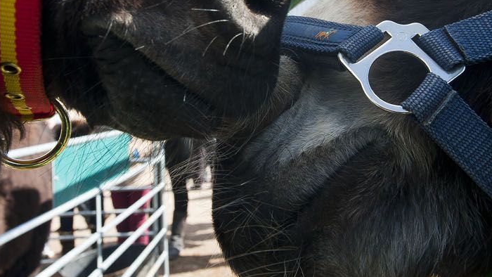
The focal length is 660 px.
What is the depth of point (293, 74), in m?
0.429
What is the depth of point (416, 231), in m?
0.383
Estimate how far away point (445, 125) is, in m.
0.370
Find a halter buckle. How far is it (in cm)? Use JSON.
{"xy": [389, 48], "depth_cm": 39.6}
